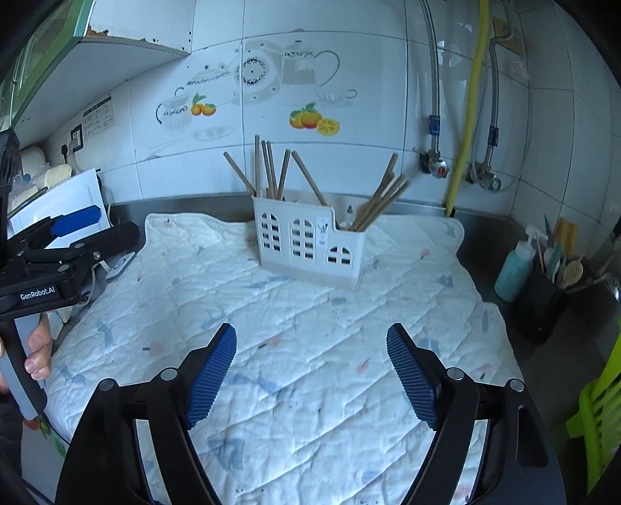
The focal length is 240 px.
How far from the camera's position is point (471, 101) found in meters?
0.288

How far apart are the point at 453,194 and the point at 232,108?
503 millimetres

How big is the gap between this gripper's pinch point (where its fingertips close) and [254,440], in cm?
17.1

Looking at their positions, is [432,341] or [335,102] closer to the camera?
[432,341]

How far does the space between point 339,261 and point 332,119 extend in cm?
27.7

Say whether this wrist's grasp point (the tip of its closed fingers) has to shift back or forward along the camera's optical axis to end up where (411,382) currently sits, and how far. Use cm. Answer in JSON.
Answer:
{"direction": "back", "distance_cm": 4.5}

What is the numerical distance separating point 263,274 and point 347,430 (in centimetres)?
30.5

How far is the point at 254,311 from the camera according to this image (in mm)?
356

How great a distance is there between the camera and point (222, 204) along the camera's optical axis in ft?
1.633

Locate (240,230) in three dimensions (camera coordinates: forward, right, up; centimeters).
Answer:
(49.9, -15.0, 7.3)

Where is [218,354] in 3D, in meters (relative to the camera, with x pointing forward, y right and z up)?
(0.092, -0.039, -0.039)

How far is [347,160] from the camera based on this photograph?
0.447 m

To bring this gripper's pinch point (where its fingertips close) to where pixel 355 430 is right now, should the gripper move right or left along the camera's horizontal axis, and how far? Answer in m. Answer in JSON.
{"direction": "right", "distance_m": 0.047}

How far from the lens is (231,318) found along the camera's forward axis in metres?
0.343

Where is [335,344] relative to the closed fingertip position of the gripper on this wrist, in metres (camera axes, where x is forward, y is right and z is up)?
(0.178, 0.034, -0.072)

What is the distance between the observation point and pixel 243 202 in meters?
0.492

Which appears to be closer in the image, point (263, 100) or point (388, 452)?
point (388, 452)

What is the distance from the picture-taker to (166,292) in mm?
384

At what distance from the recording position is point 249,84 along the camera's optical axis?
0.370 m

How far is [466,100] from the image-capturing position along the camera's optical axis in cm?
32.7

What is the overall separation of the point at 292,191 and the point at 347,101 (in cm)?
21.3

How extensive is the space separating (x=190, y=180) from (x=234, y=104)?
21.0cm

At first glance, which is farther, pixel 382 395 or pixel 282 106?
pixel 282 106

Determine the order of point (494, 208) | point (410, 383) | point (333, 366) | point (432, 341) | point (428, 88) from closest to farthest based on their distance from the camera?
1. point (410, 383)
2. point (333, 366)
3. point (432, 341)
4. point (428, 88)
5. point (494, 208)

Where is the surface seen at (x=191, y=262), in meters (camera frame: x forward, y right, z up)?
(0.467, -0.253, 0.003)

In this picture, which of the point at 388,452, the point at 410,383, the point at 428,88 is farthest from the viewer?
the point at 428,88

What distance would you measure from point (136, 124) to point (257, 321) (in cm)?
57.9
